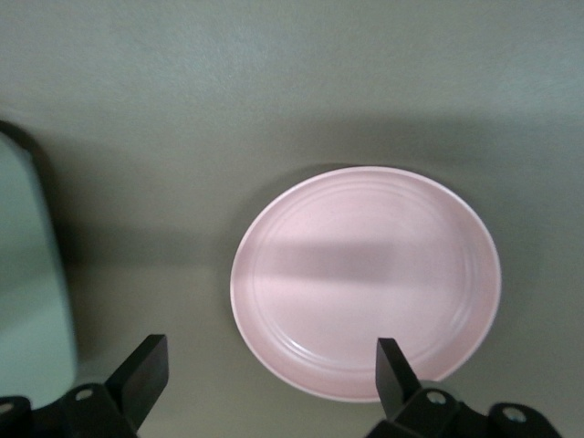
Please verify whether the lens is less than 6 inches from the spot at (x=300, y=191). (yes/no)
No.
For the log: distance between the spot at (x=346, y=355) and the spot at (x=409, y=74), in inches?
Estimated: 9.0 inches.
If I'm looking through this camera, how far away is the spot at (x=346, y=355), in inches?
It's roughly 12.0 inches from the lens.
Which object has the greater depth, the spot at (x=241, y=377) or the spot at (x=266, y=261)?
The spot at (x=241, y=377), it's more distant.
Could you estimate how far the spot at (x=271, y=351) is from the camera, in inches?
Approximately 11.5 inches.
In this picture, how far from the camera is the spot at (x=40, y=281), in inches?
Close to 10.0 inches.
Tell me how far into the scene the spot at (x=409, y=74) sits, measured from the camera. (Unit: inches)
Looks like 9.2 inches.
